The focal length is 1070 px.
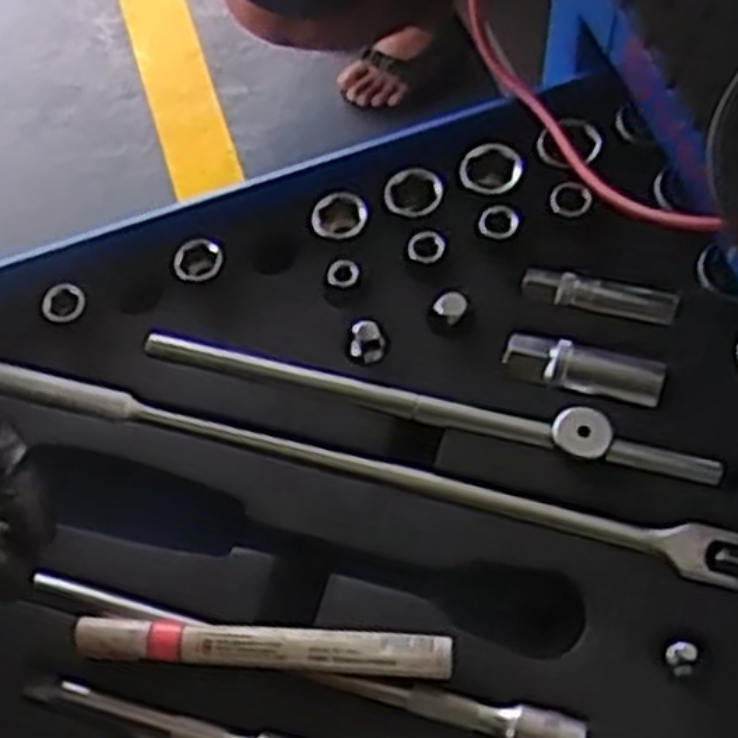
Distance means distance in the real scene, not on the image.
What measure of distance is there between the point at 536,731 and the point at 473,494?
0.310ft

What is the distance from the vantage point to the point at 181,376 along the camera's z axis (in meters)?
0.463

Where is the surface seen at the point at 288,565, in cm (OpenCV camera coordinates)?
(-3.2, 7.9, 42.3)

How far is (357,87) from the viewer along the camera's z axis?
1.523m

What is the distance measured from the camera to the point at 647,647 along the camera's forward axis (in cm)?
40.2

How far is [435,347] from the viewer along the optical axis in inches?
18.11

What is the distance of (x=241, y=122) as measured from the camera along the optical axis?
5.432 feet

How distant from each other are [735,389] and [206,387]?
217 millimetres

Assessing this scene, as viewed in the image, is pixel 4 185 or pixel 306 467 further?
pixel 4 185

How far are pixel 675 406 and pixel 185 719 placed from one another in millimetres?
230

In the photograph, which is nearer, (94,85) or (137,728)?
(137,728)

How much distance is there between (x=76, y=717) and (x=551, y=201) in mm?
291

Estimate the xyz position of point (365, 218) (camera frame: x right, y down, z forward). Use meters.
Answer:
(-0.002, -0.066, 0.481)

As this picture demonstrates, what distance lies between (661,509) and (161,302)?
231mm

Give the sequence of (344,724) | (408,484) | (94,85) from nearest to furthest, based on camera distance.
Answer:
(344,724) < (408,484) < (94,85)

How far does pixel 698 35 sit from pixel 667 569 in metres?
0.209

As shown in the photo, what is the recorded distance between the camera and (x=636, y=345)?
0.457 m

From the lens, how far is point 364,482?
437 mm

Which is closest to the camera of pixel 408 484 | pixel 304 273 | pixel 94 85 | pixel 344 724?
pixel 344 724

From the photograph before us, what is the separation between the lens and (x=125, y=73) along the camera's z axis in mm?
1629

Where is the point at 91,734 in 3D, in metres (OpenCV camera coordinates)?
(-0.106, 0.140, 0.398)

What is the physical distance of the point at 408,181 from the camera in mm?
487
